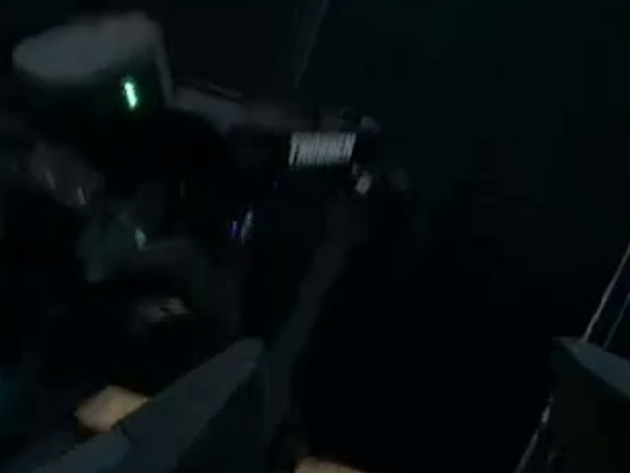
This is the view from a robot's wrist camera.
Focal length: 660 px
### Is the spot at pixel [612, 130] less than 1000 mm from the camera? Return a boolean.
False

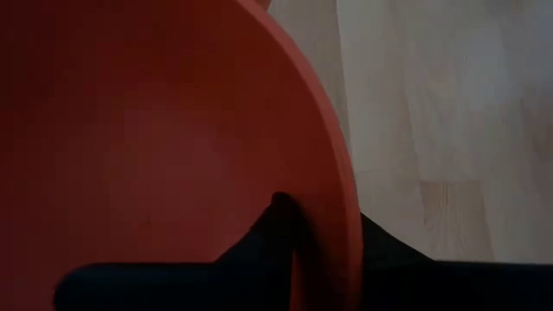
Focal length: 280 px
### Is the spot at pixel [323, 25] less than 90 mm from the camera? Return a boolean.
False

